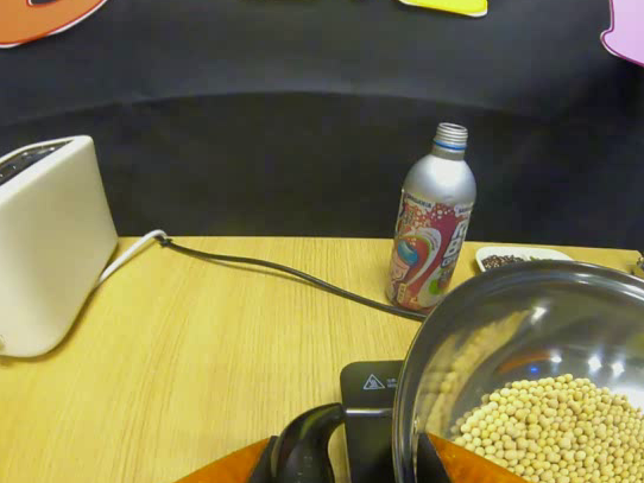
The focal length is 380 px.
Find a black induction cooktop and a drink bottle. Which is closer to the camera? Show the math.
Black induction cooktop: pixel (372, 444), depth ≈ 17.4 cm
Drink bottle: pixel (431, 218), depth ≈ 28.1 cm
Compare the depths: 17.4 < 28.1
Answer: black induction cooktop
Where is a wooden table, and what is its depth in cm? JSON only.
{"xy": [146, 385], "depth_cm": 24.5}
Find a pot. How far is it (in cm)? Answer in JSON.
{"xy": [592, 408], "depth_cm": 18.9}
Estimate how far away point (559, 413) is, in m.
0.189
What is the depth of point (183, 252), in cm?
38.5
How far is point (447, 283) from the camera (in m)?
0.334
